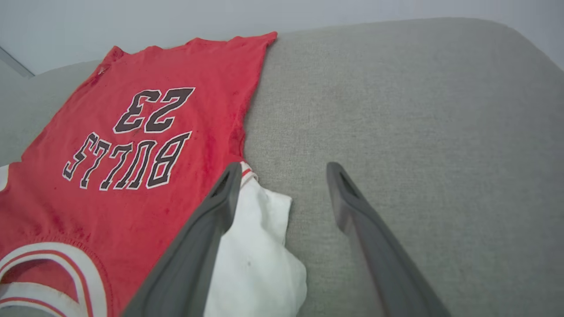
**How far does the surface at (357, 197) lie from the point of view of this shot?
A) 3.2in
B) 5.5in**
A) 3.2in

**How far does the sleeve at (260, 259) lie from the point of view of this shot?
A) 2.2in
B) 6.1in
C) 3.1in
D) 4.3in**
B) 6.1in

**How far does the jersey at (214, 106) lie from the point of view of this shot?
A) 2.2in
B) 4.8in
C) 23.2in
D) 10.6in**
D) 10.6in

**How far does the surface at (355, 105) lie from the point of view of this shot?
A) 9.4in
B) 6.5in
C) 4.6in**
A) 9.4in

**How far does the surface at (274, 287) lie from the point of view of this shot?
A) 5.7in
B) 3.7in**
A) 5.7in

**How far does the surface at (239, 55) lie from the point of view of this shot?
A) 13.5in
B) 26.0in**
A) 13.5in

